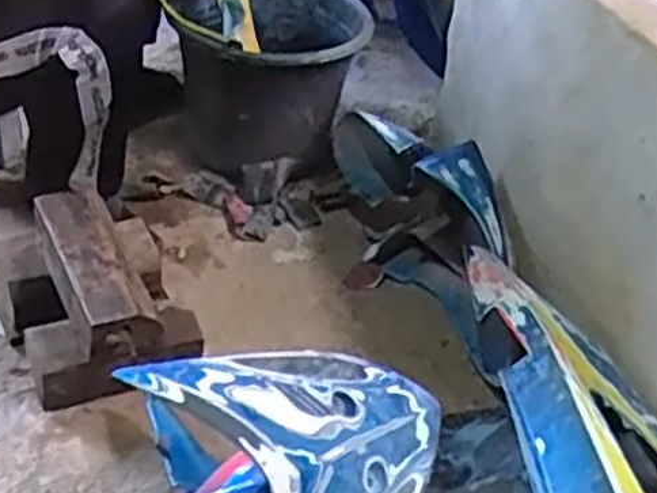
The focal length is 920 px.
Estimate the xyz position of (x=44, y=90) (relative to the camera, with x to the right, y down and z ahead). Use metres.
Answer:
(-0.359, -0.197, 1.145)

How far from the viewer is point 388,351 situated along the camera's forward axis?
1.272 m

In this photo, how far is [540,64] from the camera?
1212mm

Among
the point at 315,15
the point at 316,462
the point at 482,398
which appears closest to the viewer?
the point at 316,462

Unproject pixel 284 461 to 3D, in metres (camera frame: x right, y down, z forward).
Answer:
(-0.038, 0.182, 0.785)

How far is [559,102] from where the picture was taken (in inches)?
46.04

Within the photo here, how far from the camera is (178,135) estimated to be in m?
1.654

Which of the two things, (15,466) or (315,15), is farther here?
(315,15)

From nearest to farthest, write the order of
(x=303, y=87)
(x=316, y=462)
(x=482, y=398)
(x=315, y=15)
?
(x=316, y=462) < (x=482, y=398) < (x=303, y=87) < (x=315, y=15)

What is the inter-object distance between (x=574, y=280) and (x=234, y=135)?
0.582m

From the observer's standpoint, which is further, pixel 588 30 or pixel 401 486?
pixel 588 30

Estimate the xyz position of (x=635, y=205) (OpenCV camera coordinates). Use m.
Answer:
(0.331, -0.044, 1.014)

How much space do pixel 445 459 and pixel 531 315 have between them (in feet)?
0.641

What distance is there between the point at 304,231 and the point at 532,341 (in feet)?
1.613

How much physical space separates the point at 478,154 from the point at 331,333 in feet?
1.058

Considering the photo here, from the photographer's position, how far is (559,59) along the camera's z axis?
1.164m

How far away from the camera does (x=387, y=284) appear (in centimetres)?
135.1

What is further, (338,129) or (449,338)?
(338,129)

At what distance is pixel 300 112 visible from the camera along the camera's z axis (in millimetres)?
1418

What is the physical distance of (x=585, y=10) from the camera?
43.06 inches

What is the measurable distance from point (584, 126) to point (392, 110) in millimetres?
758

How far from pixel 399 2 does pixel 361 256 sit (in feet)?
2.162

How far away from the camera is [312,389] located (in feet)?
2.875
